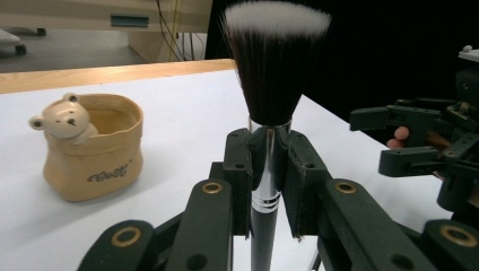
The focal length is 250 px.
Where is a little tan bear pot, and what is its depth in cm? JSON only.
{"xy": [80, 124], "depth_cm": 17.9}
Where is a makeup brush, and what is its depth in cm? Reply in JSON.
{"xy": [273, 31], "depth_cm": 6.4}
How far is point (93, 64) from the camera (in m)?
1.618
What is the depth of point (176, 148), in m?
0.323
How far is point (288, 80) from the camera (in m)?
0.071
